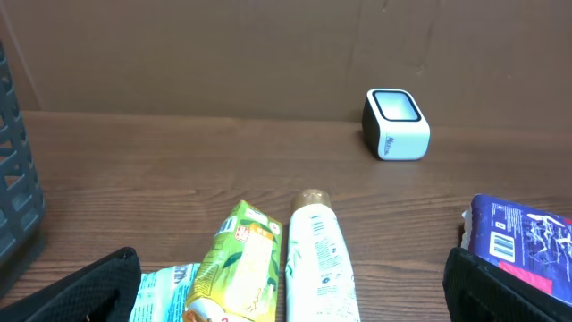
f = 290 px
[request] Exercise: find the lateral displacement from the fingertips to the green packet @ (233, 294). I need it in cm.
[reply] 4.0 cm left
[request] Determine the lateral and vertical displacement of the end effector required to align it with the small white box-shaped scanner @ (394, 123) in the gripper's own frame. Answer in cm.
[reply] 17.8 cm right, 8.3 cm down
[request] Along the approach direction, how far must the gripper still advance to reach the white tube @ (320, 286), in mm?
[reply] Around 97 mm
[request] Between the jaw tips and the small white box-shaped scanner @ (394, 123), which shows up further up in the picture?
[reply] The small white box-shaped scanner @ (394, 123)
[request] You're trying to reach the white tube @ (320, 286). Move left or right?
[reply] Right
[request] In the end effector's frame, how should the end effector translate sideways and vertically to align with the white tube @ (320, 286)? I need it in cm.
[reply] 2.8 cm right, 12.3 cm down
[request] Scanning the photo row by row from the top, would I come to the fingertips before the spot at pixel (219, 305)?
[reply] Yes
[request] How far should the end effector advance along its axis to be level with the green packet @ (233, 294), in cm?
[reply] Around 8.4 cm
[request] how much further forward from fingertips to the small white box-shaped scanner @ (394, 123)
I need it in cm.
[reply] Around 38.8 cm
